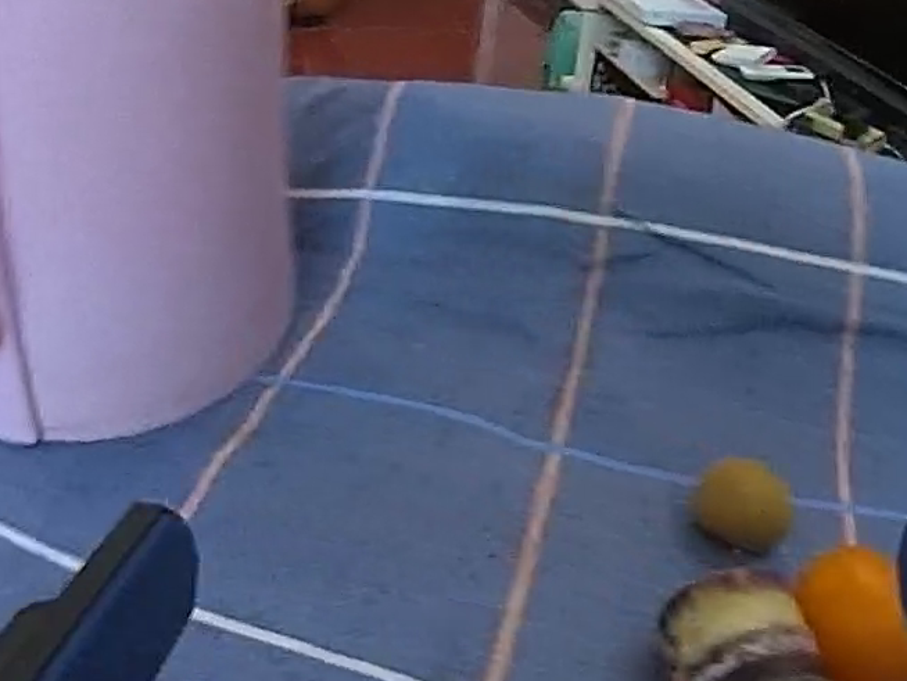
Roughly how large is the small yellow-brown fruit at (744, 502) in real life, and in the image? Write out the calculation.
True span ≈ 2.3 cm
Edge pixels: (722, 541), (767, 466)
Apparent span = √((767 - 722)² + (541 - 466)²) = 87 px
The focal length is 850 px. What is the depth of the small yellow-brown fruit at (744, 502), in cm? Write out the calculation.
Distance = focal length · true span / apparent span = 850 · 2.3 / 87 = 22.5 cm
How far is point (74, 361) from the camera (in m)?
0.206
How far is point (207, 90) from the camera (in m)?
0.203
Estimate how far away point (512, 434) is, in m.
0.246
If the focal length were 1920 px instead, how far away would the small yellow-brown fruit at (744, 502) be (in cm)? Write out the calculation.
Distance = focal length · true span / apparent span = 1920 · 2.3 / 87 = 50.8 cm
